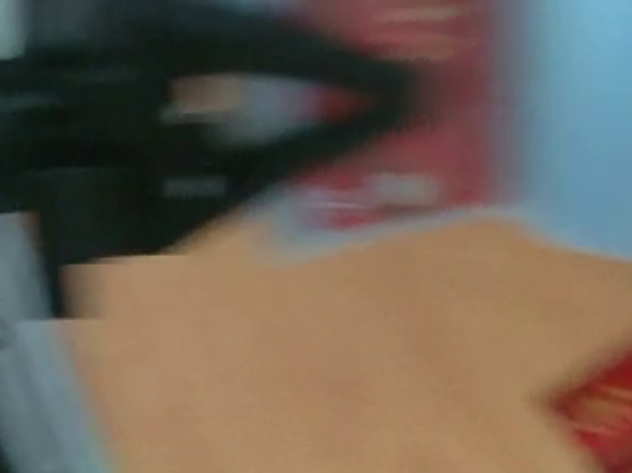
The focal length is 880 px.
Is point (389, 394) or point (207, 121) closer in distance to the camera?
point (207, 121)

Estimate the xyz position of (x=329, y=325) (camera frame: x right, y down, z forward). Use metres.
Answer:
(0.006, 0.046, 0.457)

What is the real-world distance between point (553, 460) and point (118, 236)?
0.26 m

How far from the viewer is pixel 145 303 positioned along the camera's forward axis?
499 millimetres

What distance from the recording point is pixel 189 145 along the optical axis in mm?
214

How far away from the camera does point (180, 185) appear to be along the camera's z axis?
21.5 cm

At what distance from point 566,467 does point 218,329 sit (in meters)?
0.19

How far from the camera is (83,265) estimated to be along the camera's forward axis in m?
0.19

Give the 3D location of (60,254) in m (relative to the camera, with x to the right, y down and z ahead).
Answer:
(-0.057, 0.004, 0.190)

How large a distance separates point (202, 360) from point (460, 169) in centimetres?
26.0

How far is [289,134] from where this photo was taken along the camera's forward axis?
0.745 feet

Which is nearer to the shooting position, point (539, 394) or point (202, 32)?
point (202, 32)

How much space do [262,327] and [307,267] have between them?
0.132 ft

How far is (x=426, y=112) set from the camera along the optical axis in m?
0.23

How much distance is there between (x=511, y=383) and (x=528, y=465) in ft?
0.13

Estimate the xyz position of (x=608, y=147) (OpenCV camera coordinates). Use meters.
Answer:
(0.074, -0.022, 0.233)

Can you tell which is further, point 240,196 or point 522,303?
point 522,303

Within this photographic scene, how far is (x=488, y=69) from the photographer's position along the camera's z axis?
0.23 meters

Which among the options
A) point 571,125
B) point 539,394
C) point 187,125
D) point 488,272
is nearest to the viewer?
point 187,125

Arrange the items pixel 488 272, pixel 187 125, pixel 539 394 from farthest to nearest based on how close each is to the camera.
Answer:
pixel 488 272 > pixel 539 394 > pixel 187 125

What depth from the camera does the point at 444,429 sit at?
41.6cm

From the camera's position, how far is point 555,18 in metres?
0.22
